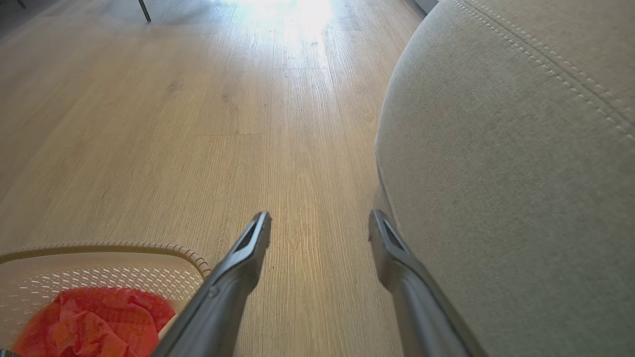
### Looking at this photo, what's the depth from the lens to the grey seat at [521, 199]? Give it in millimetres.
136 millimetres

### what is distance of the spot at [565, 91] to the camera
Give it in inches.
4.9 inches

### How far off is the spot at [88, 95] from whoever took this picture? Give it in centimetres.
68.7 centimetres

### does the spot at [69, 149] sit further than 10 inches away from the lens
yes

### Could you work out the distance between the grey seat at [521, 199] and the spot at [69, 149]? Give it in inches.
32.3 inches

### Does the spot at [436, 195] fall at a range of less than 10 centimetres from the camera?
no

